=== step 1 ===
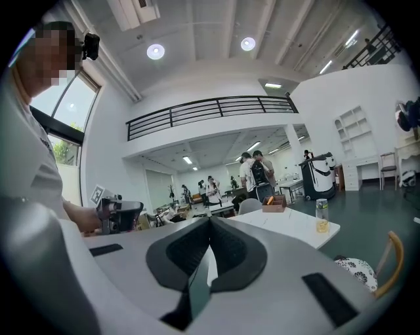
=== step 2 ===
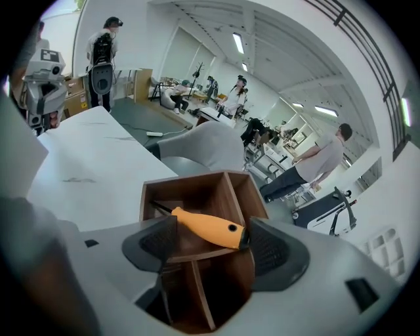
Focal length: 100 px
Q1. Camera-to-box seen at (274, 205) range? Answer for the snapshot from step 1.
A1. 0.74 metres.

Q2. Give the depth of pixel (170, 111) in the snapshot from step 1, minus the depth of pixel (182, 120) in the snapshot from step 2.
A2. 0.47 metres.

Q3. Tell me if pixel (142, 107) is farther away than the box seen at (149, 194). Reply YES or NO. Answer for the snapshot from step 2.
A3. YES.

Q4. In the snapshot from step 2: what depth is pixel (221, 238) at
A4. 0.06 metres.

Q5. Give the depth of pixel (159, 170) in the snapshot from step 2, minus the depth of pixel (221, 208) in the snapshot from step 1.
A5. -2.08 metres.

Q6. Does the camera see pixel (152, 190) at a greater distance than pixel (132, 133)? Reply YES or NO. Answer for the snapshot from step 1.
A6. YES.

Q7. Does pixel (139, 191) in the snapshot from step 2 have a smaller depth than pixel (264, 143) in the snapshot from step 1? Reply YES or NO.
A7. YES.

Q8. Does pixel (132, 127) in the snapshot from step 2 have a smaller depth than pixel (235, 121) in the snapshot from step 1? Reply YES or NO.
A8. YES.

